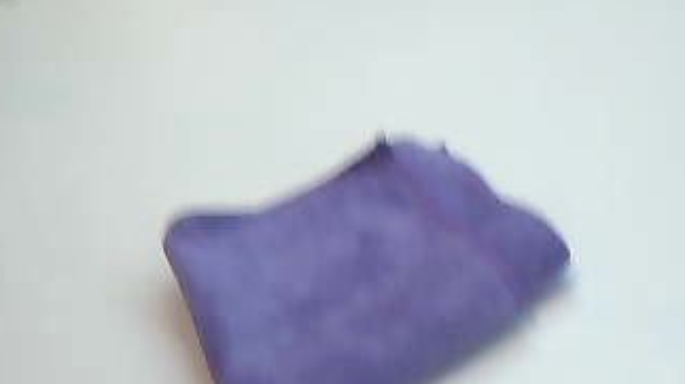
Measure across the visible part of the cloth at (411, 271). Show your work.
Real span ≈ 16.6 cm
Edge pixels: (202, 350), (546, 221)
Span in pixels = √((546 − 202)² + (350 − 221)²) = 367 px
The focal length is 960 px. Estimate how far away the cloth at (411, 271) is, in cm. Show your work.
Depth = focal length × real span ÷ span in pixels = 960 × 16.6 ÷ 367 = 43.4 cm
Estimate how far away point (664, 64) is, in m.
0.56
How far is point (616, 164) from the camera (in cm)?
50.3
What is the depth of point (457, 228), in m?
0.46
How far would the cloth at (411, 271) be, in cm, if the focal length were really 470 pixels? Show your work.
Depth = focal length × real span ÷ span in pixels = 470 × 16.6 ÷ 367 = 21.3 cm
